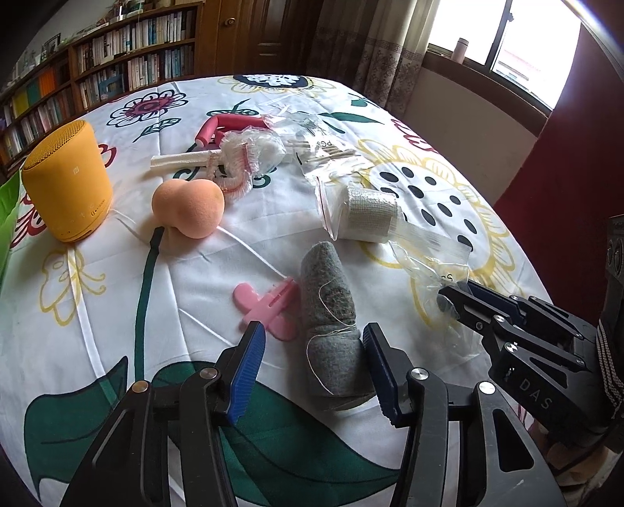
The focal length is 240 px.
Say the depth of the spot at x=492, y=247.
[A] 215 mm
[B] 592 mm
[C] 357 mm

[A] 215 mm

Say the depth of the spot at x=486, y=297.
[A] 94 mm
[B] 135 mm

[B] 135 mm

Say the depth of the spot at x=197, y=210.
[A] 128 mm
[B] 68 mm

[A] 128 mm

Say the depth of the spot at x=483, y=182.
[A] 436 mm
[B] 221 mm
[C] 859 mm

[C] 859 mm

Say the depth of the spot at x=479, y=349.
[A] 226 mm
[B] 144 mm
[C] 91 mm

[B] 144 mm

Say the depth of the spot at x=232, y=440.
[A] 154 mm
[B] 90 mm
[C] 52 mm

[B] 90 mm

